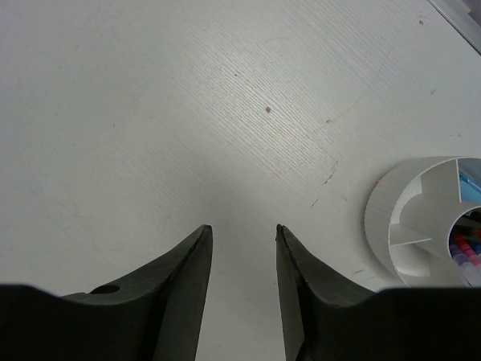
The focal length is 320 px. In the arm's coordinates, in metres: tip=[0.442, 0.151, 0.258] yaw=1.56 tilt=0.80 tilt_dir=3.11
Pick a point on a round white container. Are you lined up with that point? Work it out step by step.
Round white container: pixel (414, 207)
Going straight down, the gripper lands at: (249, 193)
Gap right in the image ≈ 0.184 m
Gap up in the image ≈ -0.010 m
Image right, in the arm's axes = (cos(yaw), sin(yaw)) = (cos(1.56), sin(1.56)) = (0.011, 1.000)
Image up, in the arm's axes = (-sin(yaw), cos(yaw)) = (-1.000, 0.011)
Move = gap right × image right + gap up × image up = 0.184 × (0.011, 1.000) + (-0.010) × (-1.000, 0.011) = (0.012, 0.184) m
Goal = tip + move = (0.442, 0.151) + (0.012, 0.184) = (0.454, 0.335) m
Length of the move = √(0.012² + 0.184²) = 0.184 m
Lined up (within 0.02 m)? 0.184 ≥ 0.02, so no
